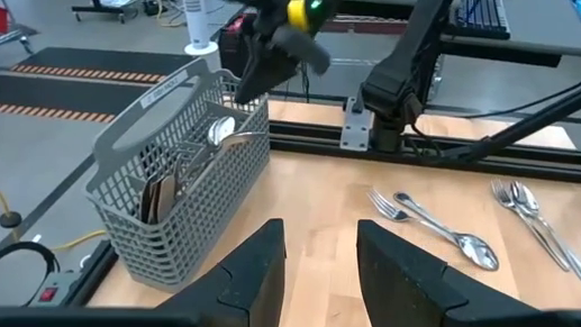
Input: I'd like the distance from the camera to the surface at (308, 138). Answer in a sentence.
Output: The z-distance from the camera to the surface at (308, 138) is 70.7cm.
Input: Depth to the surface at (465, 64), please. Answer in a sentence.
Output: The distance between the lens and the surface at (465, 64) is 279.2cm.
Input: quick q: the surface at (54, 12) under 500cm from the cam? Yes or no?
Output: Yes.
